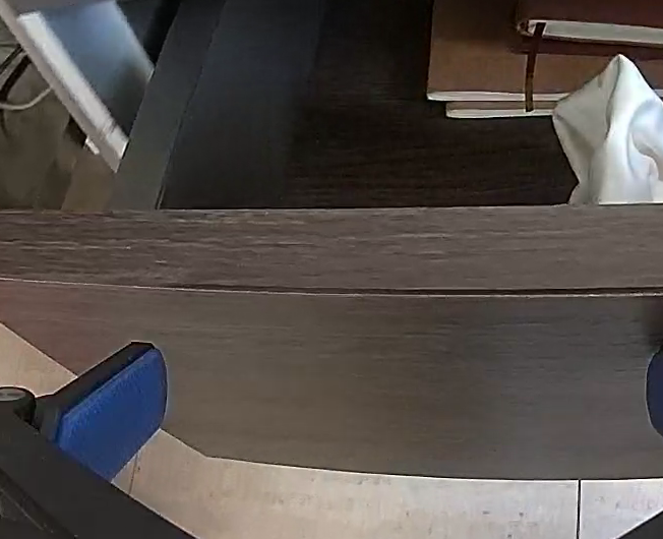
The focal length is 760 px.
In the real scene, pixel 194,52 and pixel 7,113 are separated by 63 cm, point to point.
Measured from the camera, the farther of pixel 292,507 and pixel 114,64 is pixel 292,507.
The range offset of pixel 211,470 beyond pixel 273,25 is 45 cm.
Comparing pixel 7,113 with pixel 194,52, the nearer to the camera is pixel 194,52.
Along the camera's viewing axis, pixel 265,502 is 69 cm out.
